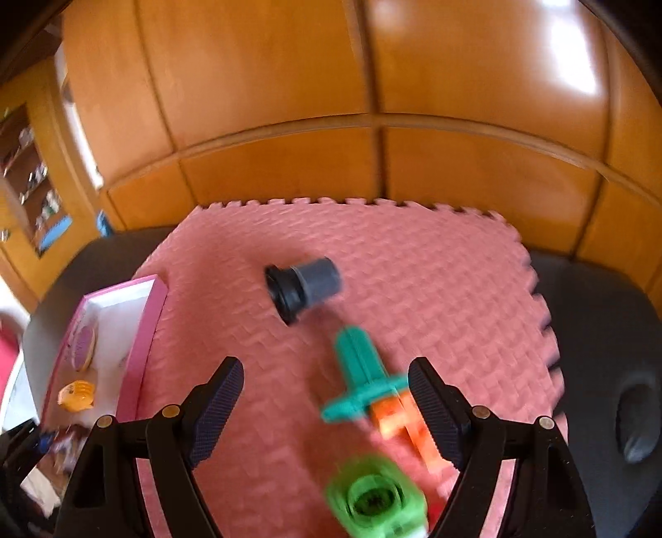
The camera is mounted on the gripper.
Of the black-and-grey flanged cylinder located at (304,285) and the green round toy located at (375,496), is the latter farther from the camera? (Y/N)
N
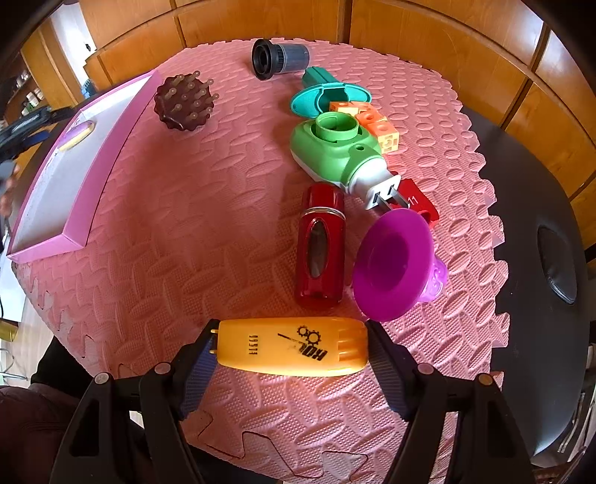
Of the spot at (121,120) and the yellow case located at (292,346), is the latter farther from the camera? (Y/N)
N
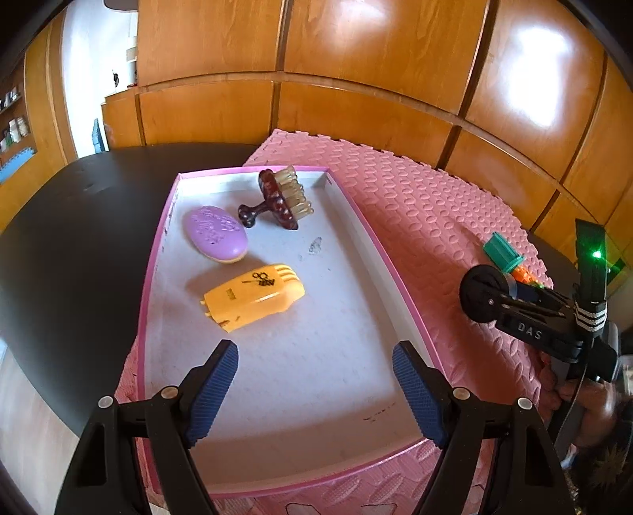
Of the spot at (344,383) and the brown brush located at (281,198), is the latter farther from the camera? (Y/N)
Y
